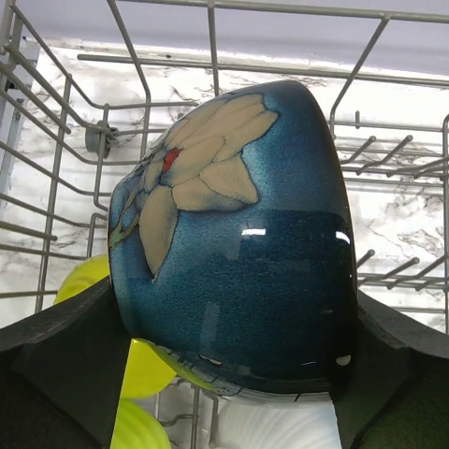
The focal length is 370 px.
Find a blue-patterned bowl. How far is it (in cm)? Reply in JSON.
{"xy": [232, 240], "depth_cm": 9.5}
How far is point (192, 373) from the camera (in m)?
0.108
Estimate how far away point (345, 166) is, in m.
0.384
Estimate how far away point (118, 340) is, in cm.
12.3
